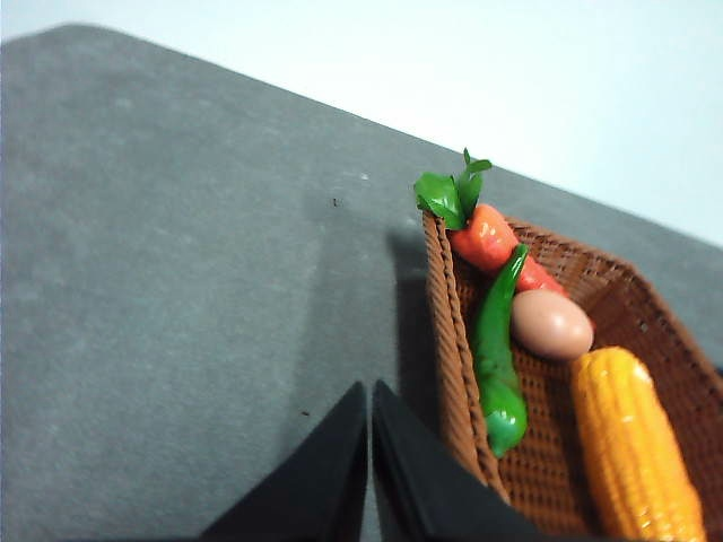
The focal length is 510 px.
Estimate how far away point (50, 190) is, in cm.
33.9
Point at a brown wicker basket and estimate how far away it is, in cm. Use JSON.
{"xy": [634, 294], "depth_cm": 41.4}
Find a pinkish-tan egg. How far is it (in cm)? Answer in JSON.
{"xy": [550, 325], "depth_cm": 34.4}
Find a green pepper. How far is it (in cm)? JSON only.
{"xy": [496, 360], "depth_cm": 29.7}
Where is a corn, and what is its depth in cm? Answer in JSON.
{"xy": [636, 446], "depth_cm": 25.5}
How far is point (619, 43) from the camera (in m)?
0.665
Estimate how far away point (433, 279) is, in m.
0.303
